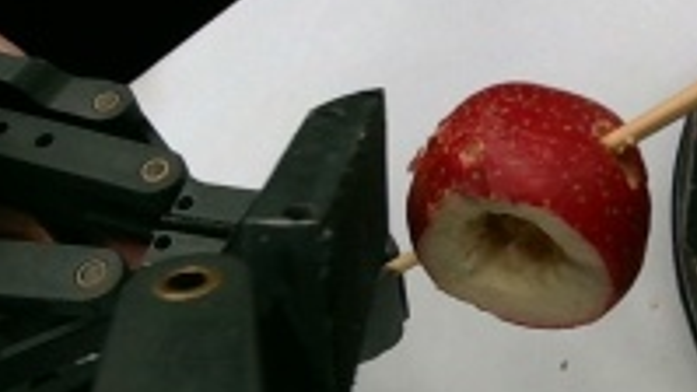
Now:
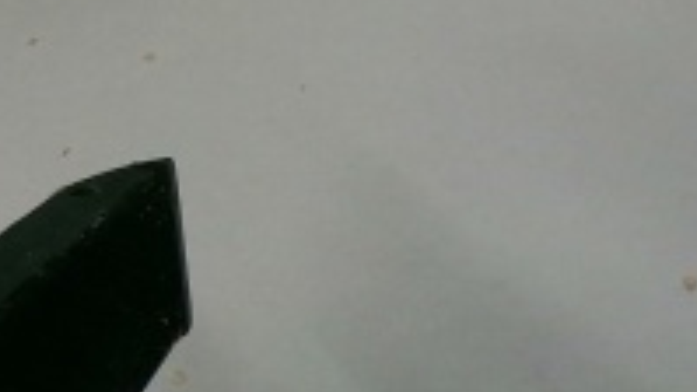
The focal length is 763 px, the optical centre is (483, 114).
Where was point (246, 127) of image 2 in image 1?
out of view
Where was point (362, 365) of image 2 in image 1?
out of view
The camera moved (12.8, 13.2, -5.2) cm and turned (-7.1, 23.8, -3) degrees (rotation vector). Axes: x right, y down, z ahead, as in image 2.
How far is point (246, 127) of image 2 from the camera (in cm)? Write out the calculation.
Same point in image 1: out of view, so can't triangulate
Depth by eye: about 14.6 cm
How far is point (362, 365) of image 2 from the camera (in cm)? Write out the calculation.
Same point in image 1: out of view, so can't triangulate
Depth by eye: about 11.5 cm
